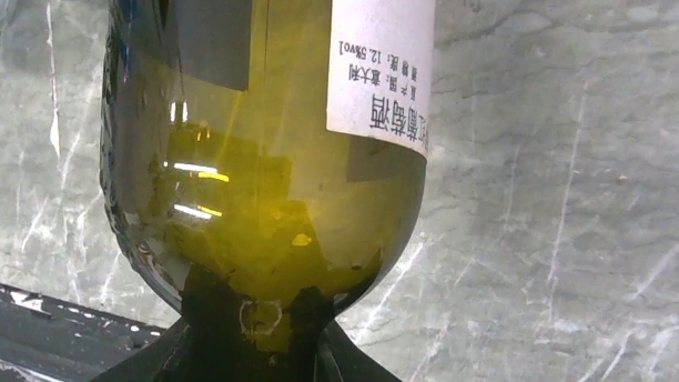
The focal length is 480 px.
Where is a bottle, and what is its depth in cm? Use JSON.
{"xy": [269, 78], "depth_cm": 9.1}
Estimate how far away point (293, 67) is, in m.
0.091
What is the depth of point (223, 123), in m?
0.093
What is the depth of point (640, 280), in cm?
21.2
